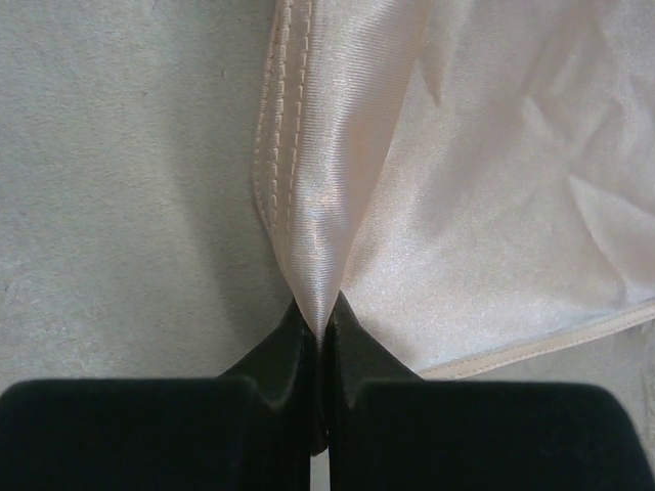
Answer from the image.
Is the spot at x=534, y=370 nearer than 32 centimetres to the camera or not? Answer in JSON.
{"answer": true}
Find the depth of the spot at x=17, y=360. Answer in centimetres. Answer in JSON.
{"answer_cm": 13.0}
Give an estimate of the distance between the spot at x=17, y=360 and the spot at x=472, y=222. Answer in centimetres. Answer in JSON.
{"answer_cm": 15.8}
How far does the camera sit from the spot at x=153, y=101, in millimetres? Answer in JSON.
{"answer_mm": 130}
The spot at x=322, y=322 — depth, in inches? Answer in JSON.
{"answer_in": 4.4}
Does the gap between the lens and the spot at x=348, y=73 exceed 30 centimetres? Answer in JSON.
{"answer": false}
